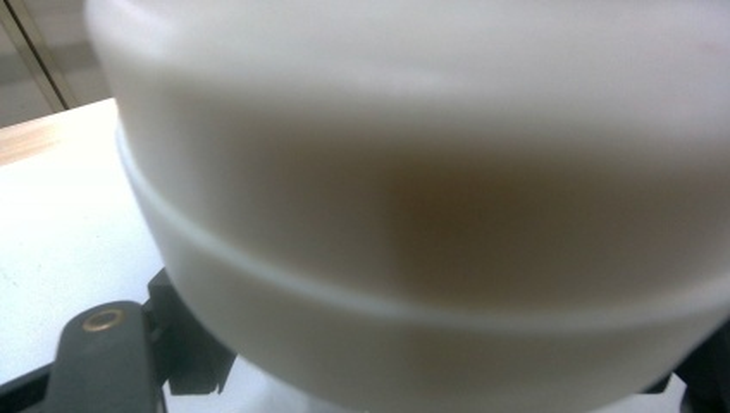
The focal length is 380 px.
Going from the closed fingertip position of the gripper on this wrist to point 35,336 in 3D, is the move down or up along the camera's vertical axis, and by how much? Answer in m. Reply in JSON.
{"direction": "down", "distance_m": 0.038}

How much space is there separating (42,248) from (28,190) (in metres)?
0.049

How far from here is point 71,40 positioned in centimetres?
106.0

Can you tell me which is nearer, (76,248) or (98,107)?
(76,248)

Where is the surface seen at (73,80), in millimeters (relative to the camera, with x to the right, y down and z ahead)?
(-869, -378, 1102)

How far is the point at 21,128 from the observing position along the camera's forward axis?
0.273m

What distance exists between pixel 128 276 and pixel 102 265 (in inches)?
0.55

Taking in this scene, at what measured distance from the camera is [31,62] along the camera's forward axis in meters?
1.012

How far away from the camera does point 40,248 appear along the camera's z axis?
0.158m

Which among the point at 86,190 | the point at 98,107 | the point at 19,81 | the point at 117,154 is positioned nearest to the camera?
the point at 86,190

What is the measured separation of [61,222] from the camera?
17.0 centimetres

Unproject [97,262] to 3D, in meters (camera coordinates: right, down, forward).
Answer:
(-0.111, 0.023, 0.154)

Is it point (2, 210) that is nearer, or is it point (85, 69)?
point (2, 210)

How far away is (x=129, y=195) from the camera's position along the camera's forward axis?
185 millimetres

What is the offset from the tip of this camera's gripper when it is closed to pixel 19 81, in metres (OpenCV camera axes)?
(-0.950, -0.349, 0.898)

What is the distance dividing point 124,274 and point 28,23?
1252 mm

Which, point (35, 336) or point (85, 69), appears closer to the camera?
point (35, 336)

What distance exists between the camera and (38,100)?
1.060 metres

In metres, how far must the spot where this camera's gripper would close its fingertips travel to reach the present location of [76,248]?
0.141

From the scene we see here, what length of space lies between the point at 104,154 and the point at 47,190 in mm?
35

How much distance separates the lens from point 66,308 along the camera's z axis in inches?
5.40

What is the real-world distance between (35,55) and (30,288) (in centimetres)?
124.0

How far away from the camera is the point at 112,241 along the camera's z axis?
0.163 m

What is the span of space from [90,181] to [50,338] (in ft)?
0.306

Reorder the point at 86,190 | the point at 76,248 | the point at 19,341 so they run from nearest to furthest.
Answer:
the point at 19,341, the point at 76,248, the point at 86,190

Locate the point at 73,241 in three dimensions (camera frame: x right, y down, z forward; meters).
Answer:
(-0.128, 0.015, 0.162)
